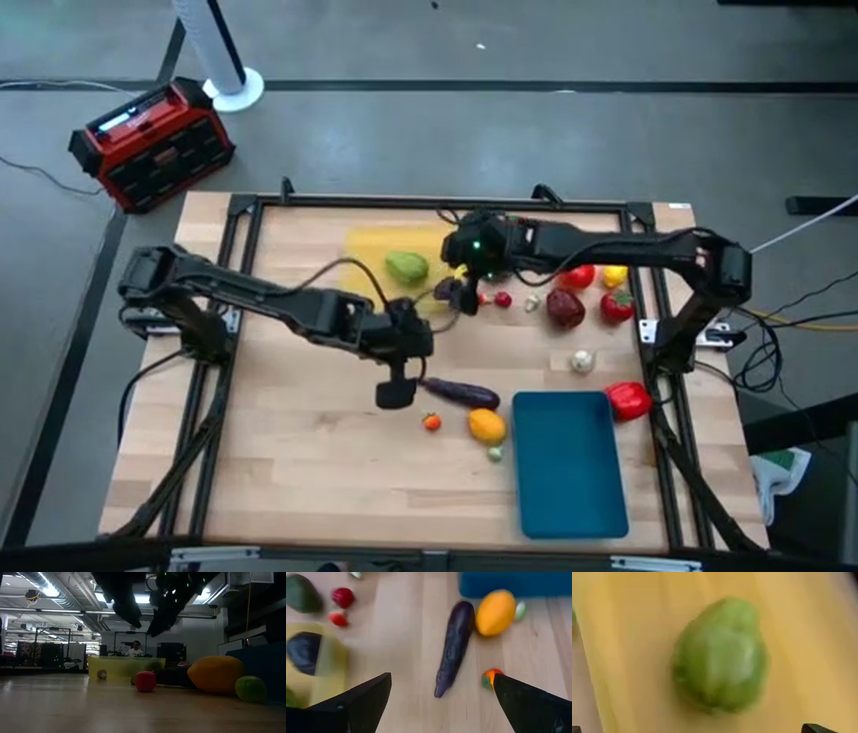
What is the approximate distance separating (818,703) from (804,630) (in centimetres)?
7.3

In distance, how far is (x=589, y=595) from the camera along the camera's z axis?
295 millimetres

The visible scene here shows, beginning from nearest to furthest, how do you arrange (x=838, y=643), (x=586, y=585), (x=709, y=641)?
(x=709, y=641) < (x=586, y=585) < (x=838, y=643)

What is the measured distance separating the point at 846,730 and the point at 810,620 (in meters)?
0.109

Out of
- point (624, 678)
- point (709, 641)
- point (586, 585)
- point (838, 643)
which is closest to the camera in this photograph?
point (709, 641)

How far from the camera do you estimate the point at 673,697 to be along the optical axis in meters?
0.271

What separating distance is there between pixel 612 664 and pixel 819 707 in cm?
18.5

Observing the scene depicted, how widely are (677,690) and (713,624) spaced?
0.067m

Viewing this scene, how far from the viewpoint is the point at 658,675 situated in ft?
0.906

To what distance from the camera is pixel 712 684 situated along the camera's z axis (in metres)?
0.234

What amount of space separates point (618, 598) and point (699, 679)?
123mm

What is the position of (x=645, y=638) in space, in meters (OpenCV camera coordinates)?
(-0.063, -0.013, 0.289)

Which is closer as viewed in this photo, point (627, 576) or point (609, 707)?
point (609, 707)

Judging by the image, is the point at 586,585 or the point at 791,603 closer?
the point at 586,585

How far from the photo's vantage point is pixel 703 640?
0.790ft

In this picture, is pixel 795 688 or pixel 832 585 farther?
pixel 832 585

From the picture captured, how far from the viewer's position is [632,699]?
26.2cm

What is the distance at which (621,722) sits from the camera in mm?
251

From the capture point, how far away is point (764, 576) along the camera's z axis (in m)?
0.350

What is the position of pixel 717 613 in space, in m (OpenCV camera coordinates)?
(0.001, -0.029, 0.253)

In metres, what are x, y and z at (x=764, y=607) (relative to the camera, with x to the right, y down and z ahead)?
(0.046, -0.042, 0.334)

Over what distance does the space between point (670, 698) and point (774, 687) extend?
0.093 m

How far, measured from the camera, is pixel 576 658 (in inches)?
10.44
